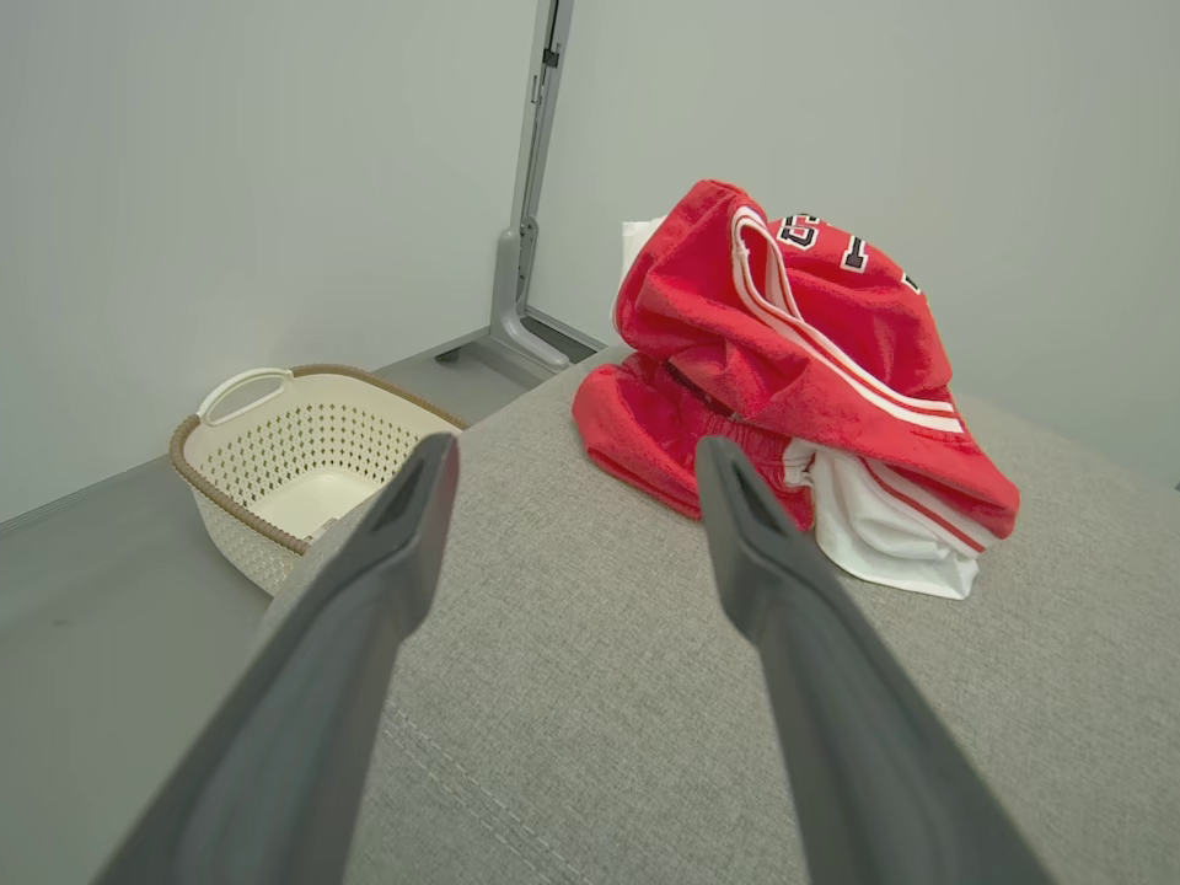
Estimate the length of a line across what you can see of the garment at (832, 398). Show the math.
Actual span: about 19.8 cm
Endpoints: (615, 314), (989, 459)
Apparent span = sqrt((989 - 615)^2 + (459 - 314)^2) = 401 px
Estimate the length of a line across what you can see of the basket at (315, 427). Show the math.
Actual span: about 24.4 cm
Endpoints: (205, 524), (375, 376)
Apparent span = sqrt((375 - 205)^2 + (524 - 376)^2) = 225 px
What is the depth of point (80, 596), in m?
0.558
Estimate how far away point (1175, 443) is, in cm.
64.5
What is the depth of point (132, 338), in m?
0.557
